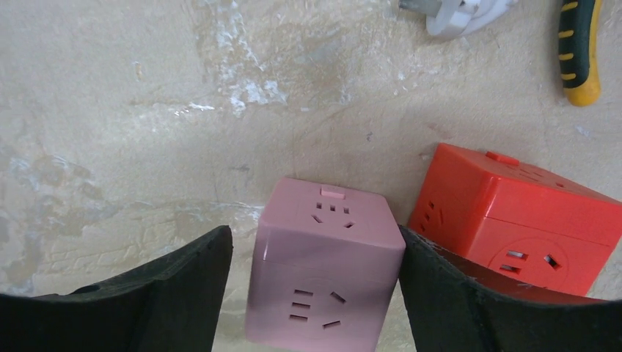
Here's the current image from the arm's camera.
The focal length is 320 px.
[request] Looking from the bottom of the picture upward, is the pink cube socket seen earlier than the white plug?
[reply] Yes
[request] A horizontal scan of the image sees the pink cube socket before the white plug. At which edge, left or right, does the scan finish?
[reply] Right
[request] Reading the image from right to left, which do you come to first, the white plug or the pink cube socket?
[reply] The white plug
